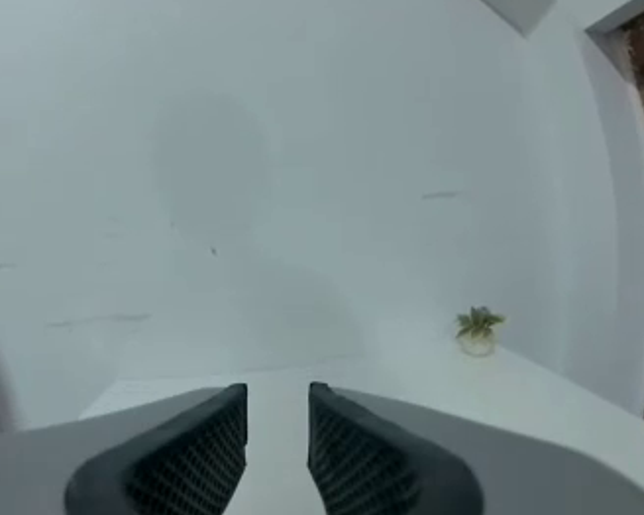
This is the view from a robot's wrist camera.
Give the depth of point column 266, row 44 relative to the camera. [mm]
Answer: 509 mm
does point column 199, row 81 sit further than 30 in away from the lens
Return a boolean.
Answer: False
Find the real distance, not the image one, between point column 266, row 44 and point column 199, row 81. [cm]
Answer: 15.6 cm
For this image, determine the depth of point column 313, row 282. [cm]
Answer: 55.7 cm
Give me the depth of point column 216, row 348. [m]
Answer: 0.538 m
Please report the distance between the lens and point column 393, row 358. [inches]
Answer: 21.7 in
